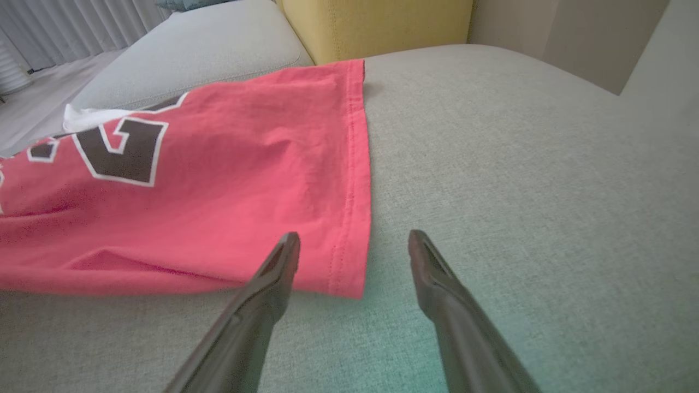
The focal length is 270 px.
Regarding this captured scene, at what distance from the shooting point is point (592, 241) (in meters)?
0.159

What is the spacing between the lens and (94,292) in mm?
135

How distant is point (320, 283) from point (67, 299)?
0.159 meters

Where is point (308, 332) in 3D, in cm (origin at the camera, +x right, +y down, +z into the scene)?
(-2.1, 5.9, 13.9)

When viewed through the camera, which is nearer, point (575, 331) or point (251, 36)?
point (575, 331)

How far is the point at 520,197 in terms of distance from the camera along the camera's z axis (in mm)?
180

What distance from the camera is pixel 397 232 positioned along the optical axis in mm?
169

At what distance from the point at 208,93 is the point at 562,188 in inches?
10.29

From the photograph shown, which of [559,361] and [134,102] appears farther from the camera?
[134,102]

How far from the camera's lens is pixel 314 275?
139mm

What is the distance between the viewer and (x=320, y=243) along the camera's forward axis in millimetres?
151

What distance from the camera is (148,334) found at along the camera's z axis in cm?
14.2

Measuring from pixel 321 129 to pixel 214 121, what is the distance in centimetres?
7.7

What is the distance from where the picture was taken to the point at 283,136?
0.190 m

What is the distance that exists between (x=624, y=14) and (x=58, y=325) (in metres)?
0.794

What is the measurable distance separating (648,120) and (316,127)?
30.2cm

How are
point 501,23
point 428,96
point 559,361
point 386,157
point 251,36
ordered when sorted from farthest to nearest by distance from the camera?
point 251,36, point 501,23, point 428,96, point 386,157, point 559,361

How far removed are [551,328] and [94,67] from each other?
3.554 metres

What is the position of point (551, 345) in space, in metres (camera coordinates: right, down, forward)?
(0.100, 0.064, 0.131)

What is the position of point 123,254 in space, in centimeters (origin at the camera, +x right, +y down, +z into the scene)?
(-11.9, 1.9, 13.8)

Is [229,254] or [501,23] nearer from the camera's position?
[229,254]

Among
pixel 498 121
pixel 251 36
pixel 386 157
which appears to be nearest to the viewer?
pixel 386 157

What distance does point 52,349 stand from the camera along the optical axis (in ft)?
0.459
